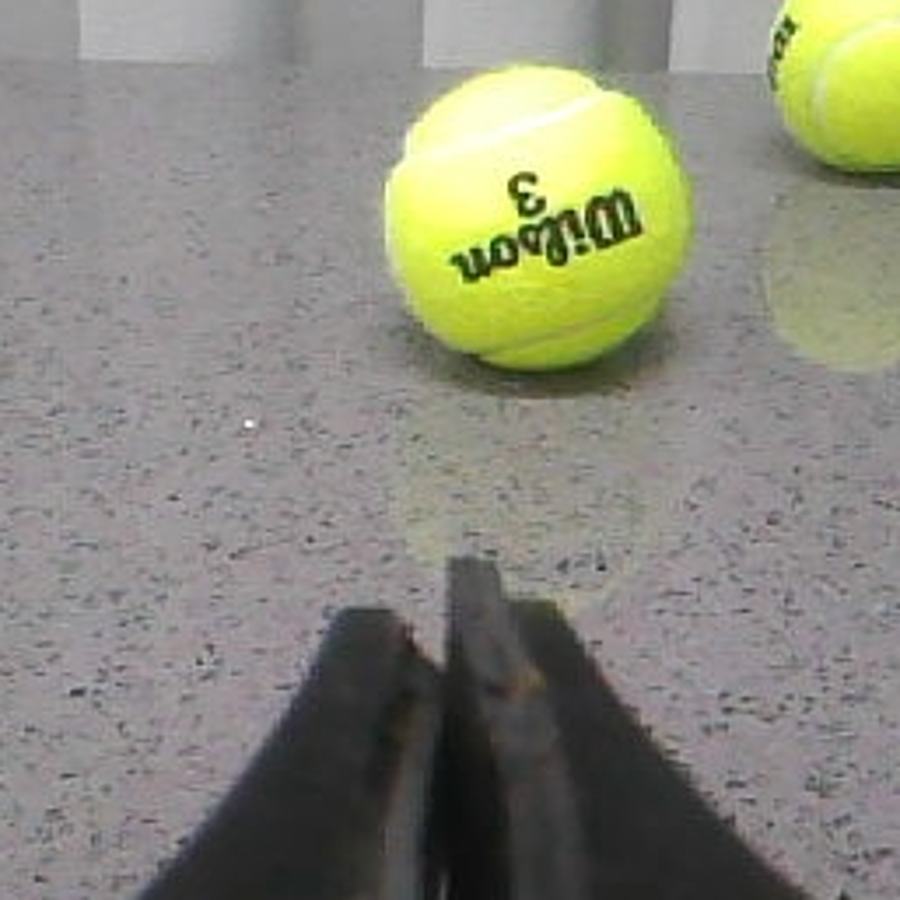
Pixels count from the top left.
How wide is the tennis ball where the fingers would close on it? No need to be exact. Reply in plain English.
Answer: About 3 inches across.
Compute the depth of the tennis ball in camera coordinates. No need to be exact. Reply in plain English.
Answer: I'd estimate 15 inches.
